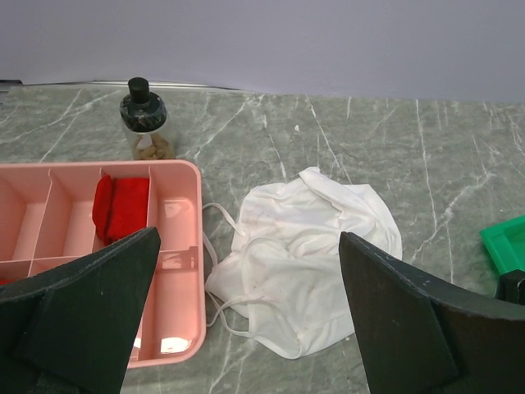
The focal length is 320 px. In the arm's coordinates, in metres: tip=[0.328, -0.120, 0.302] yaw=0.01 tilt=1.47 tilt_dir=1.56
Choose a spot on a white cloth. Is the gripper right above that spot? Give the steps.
White cloth: pixel (280, 278)
Spot straight below the gripper: (222, 344)
Gap right in the picture ≈ 0.066 m
Gap up in the picture ≈ 0.074 m
Picture right, in the arm's axes = (cos(yaw), sin(yaw)) = (cos(0.01), sin(0.01)) = (1.000, 0.010)
Picture up, in the arm's axes = (-sin(yaw), cos(yaw)) = (-0.010, 1.000)
Move = gap right × picture right + gap up × picture up = 0.066 × (1.000, 0.010) + 0.074 × (-0.010, 1.000) = (0.065, 0.075) m
New position = tip + move = (0.328, -0.120) + (0.065, 0.075) = (0.393, -0.045) m
Distance to move = √(0.065² + 0.075²) = 0.099 m
Lined up (within 0.02 m)? 0.099 ≥ 0.02, so no
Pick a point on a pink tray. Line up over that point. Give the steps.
Pink tray: pixel (57, 203)
Spot straight below the gripper: (222, 344)
Gap right in the picture ≈ -0.222 m
Gap up in the picture ≈ 0.149 m
Picture right, in the arm's axes = (cos(yaw), sin(yaw)) = (cos(0.01), sin(0.01)) = (1.000, 0.010)
Picture up, in the arm's axes = (-sin(yaw), cos(yaw)) = (-0.010, 1.000)
Move = gap right × picture right + gap up × picture up = -0.222 × (1.000, 0.010) + 0.149 × (-0.010, 1.000) = (-0.223, 0.147) m
New position = tip + move = (0.328, -0.120) + (-0.223, 0.147) = (0.105, 0.027) m
Distance to move = √((-0.223)² + 0.147²) = 0.267 m
Already lined up (within 0.02 m)? 0.267 ≥ 0.02, so no
